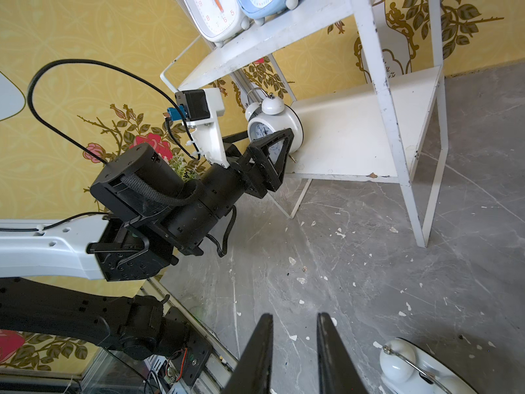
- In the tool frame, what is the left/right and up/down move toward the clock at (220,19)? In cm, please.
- left by 9.6 centimeters / up by 15.5 centimeters
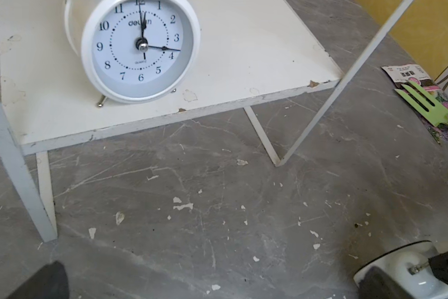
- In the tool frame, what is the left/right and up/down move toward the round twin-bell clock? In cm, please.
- left by 4.4 centimeters / up by 4.9 centimeters
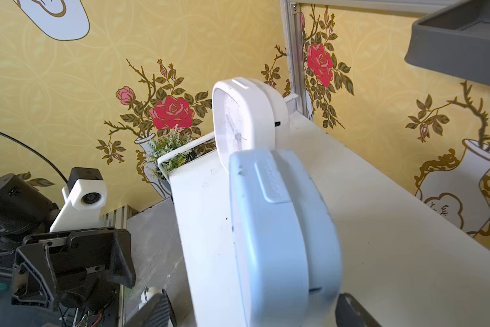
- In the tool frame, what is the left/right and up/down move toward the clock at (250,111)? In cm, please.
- right by 0.1 centimeters / up by 5.6 centimeters
